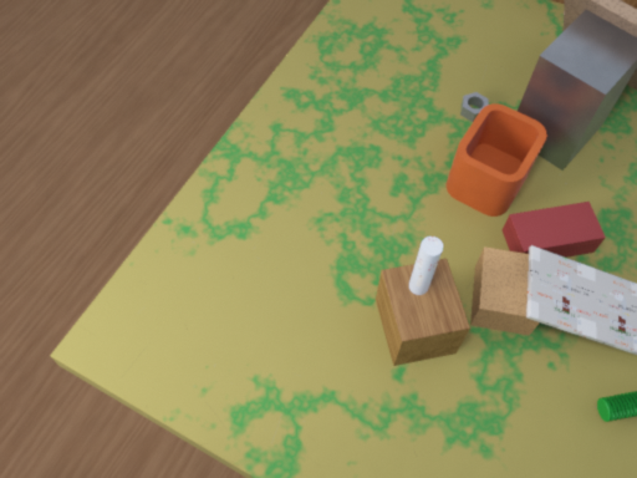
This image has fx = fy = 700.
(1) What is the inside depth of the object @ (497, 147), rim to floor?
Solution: about 5 cm
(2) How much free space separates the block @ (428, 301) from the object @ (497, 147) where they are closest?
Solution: about 10 cm
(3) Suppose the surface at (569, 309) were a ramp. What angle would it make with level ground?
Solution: about 19°
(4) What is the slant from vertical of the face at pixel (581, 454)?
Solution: about 90°
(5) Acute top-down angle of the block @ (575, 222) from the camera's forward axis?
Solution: about 77°
